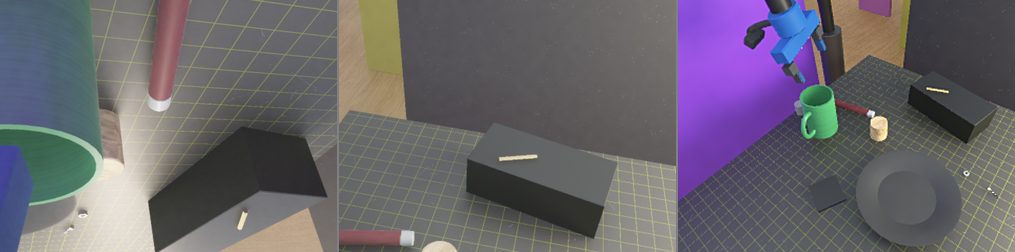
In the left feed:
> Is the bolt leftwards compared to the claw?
Yes
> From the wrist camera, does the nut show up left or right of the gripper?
Left
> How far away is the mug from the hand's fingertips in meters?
0.073 metres
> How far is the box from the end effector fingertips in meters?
0.261 metres
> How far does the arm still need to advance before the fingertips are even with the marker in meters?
0.124 metres
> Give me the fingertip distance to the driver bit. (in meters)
0.283 metres
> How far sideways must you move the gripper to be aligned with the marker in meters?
Left by 0.004 metres
